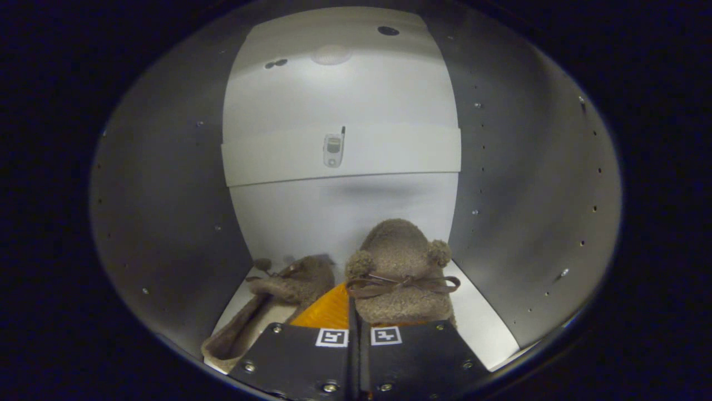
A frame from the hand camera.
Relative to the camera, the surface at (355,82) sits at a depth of 182mm.
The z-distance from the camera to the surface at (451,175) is 235mm.
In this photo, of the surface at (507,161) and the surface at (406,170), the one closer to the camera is the surface at (507,161).
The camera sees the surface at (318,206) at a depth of 241mm.
